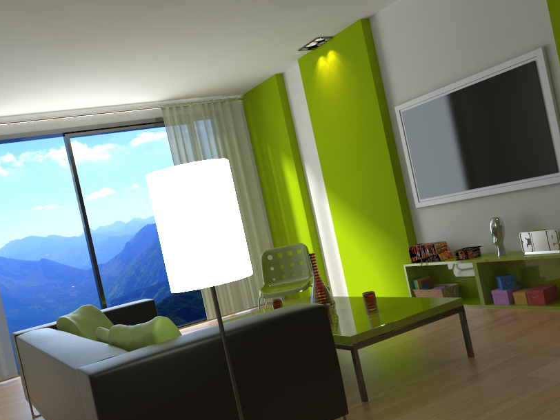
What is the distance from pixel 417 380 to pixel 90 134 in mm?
4902

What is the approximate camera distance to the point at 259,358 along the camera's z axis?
2.37m

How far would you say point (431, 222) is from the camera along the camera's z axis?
18.0 feet

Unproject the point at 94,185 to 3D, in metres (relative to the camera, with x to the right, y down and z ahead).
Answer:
(-3.90, -0.51, 12.80)

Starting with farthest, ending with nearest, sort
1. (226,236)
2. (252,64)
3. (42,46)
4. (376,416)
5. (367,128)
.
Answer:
(252,64) > (367,128) > (42,46) > (376,416) > (226,236)

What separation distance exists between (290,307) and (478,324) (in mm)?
2136

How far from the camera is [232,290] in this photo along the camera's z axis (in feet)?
23.9

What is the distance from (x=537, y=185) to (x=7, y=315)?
34.3 ft

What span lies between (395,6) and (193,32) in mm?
1783

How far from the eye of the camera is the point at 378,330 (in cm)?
320

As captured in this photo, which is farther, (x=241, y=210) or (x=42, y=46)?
(x=241, y=210)

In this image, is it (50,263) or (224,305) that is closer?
(224,305)

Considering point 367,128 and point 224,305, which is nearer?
point 367,128

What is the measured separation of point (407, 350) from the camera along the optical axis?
3.97 meters

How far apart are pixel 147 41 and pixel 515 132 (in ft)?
9.62

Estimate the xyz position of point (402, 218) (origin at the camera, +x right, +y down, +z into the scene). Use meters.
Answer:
(1.12, 0.08, 5.65)

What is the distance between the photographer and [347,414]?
8.43 ft

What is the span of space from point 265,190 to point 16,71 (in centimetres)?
349

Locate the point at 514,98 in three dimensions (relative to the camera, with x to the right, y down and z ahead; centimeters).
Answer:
(170, -81, 452)

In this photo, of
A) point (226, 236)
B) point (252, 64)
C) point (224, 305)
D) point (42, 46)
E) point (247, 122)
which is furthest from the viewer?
point (247, 122)

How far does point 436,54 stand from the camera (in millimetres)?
5112

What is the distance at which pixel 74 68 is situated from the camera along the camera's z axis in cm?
522

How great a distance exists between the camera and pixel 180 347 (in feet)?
7.32
